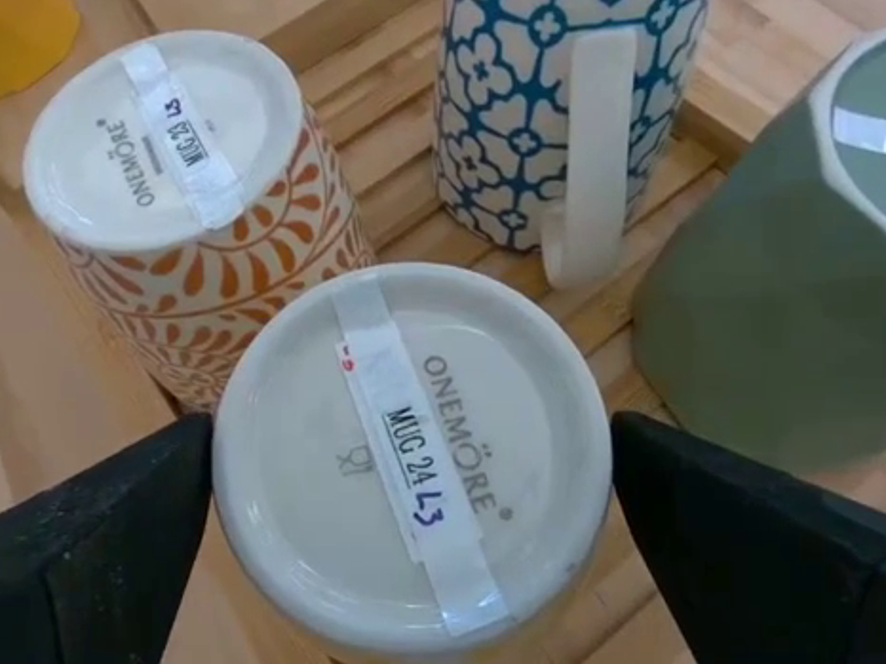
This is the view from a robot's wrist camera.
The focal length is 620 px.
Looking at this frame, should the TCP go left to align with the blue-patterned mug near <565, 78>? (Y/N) N
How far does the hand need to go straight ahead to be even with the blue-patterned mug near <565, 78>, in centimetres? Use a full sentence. Counting only the direction the gripper points, the blue-patterned mug near <565, 78> is ahead of the jaw tips by 8.3 centimetres.
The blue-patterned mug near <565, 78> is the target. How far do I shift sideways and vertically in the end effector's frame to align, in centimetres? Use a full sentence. To center the blue-patterned mug near <565, 78> on the tool axis, the gripper moves 4.5 centimetres right and 6.1 centimetres up.
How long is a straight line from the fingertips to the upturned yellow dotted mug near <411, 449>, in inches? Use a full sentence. Right now, the upturned yellow dotted mug near <411, 449> is 0.4 inches from the gripper tips.
